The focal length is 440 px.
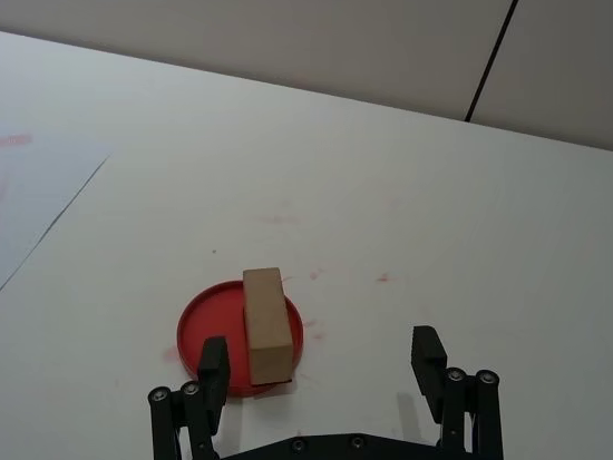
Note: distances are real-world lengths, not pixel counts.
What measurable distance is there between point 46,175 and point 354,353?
0.793ft

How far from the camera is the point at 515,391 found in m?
0.24

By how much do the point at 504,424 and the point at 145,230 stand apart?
0.777ft

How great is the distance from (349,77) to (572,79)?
205 millimetres

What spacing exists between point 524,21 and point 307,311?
31.6 centimetres

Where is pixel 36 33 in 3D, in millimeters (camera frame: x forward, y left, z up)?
(456, 281, 205)

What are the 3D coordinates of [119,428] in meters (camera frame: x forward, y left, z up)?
(0.205, 0.088, -0.093)

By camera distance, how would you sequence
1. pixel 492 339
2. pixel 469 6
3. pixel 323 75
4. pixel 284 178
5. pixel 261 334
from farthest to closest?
pixel 323 75
pixel 469 6
pixel 284 178
pixel 492 339
pixel 261 334

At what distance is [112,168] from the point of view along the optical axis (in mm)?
315

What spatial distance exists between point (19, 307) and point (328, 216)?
0.629 feet

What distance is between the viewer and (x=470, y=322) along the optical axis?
0.27 m

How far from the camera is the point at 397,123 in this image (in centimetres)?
38.9

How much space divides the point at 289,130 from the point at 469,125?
6.52 inches

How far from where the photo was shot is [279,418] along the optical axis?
8.52 inches

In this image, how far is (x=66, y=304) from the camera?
24.3 centimetres

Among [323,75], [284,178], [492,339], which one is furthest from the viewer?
[323,75]

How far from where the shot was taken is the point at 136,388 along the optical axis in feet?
0.71

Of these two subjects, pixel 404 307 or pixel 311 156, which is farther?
pixel 311 156

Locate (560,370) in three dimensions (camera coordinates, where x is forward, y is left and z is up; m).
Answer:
(0.250, -0.147, -0.082)

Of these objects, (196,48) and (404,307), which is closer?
(404,307)

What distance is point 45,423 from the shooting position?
0.20m

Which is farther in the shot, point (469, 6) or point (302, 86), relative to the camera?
point (302, 86)

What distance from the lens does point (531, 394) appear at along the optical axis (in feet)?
0.78
